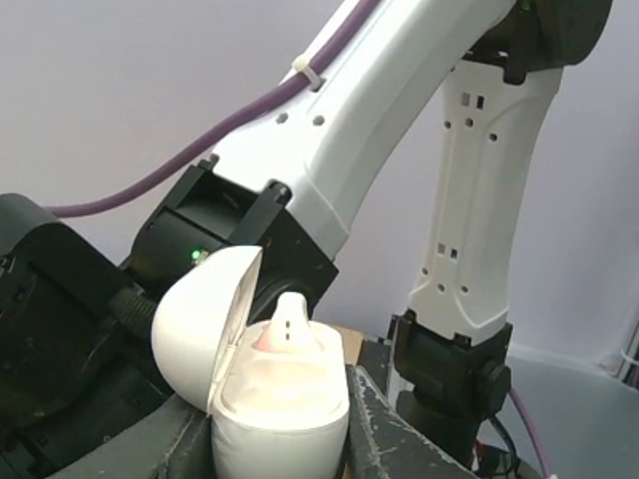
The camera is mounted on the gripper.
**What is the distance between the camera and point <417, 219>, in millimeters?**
About 774 millimeters

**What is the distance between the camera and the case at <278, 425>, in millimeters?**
About 99 millimeters

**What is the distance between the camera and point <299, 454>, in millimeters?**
About 100 millimeters

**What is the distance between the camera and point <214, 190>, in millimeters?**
About 281 millimeters

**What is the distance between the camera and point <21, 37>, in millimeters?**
About 796 millimeters

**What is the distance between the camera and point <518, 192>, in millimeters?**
About 422 millimeters

